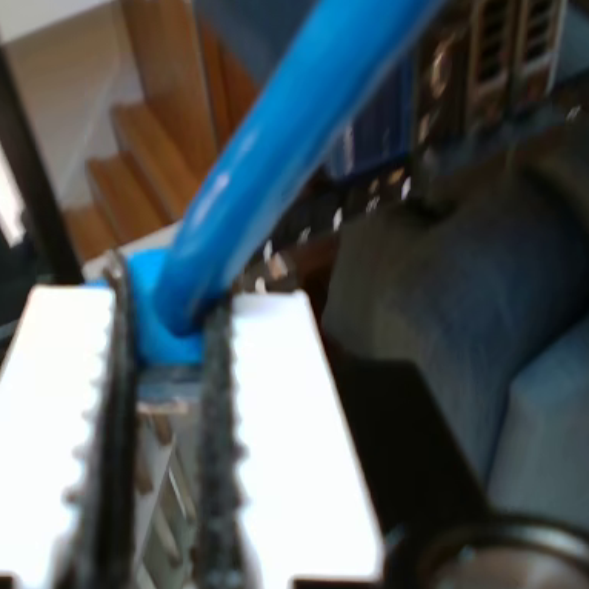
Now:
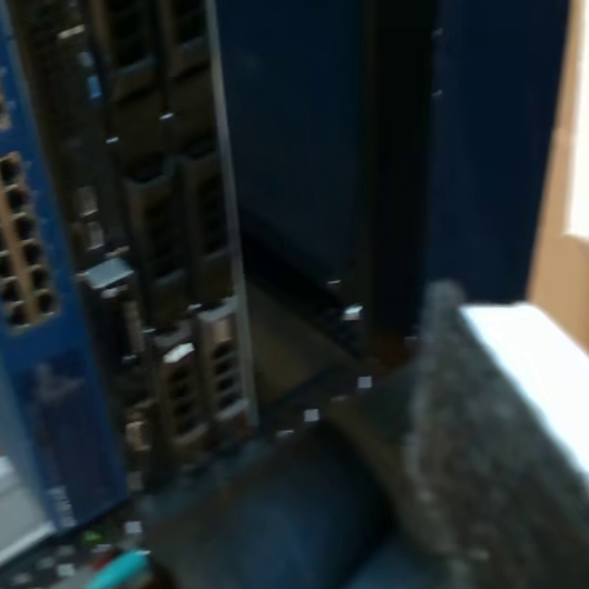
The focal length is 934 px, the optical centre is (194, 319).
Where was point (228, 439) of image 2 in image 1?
[522, 100]
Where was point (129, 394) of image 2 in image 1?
[442, 21]
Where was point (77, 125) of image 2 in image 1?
out of view
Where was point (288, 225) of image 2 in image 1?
out of view
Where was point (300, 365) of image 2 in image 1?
out of view
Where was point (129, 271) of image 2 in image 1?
out of view
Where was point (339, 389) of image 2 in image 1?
out of view
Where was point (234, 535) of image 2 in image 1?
[441, 281]
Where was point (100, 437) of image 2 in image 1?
[400, 71]
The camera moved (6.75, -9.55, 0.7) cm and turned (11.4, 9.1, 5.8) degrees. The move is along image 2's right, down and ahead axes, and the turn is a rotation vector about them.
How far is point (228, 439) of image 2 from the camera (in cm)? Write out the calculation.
In image 1: (522, 100)
Lens distortion: small
Without the rotation = (522, 100) rotated by (-11.4, -9.1, -5.8) degrees = (343, 272)
Parallax in y = 272 − 439 = -167 px
Pixels from centre = 272 − 319 = -47 px
Depth = (focal length × move down − pixels from centre × move ahead) / parallax = (934 × (-9.55) − (-47) × 0.7) / (-167) = (-8919.7 − (-32.9)) / (-167) = -8886.8 / (-167) = 53.2 cm
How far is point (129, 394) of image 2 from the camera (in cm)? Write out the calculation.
In image 1: (442, 21)
Lens distortion: small
Without the rotation = (442, 21) rotated by (-11.4, -9.1, -5.8) degrees = (261, 207)
Parallax in y = 207 − 394 = -187 px
Pixels from centre = 207 − 319 = -112 px
Depth = (focal length × move down − pixels from centre × move ahead) / parallax = (934 × (-9.55) − (-112) × 0.7) / (-187) = (-8919.7 − (-78.4)) / (-187) = -8841.3 / (-187) = 47.3 cm
